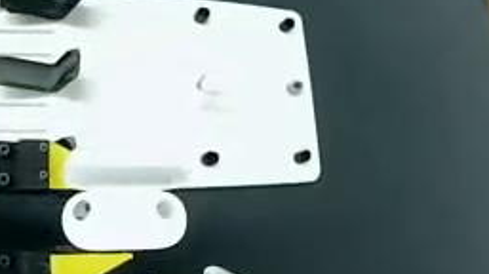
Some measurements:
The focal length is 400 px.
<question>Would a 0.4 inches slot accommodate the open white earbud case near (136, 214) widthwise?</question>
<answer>No</answer>
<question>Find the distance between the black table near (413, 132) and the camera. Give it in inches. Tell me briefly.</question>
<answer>Around 15.7 inches.</answer>
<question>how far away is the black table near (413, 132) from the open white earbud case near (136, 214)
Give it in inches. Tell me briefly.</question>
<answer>13.4 inches</answer>
